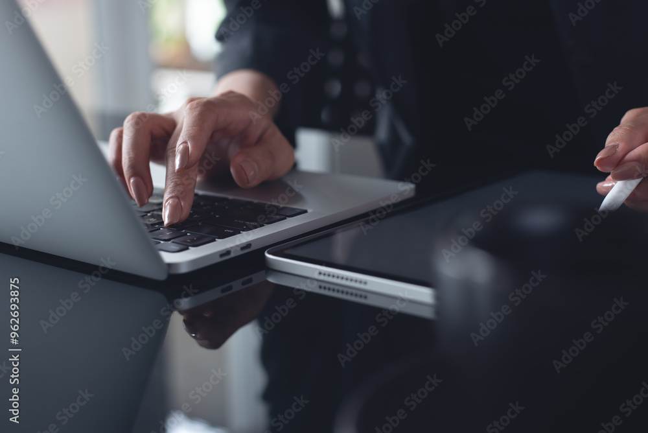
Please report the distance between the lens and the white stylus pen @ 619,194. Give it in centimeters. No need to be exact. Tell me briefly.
53 cm.
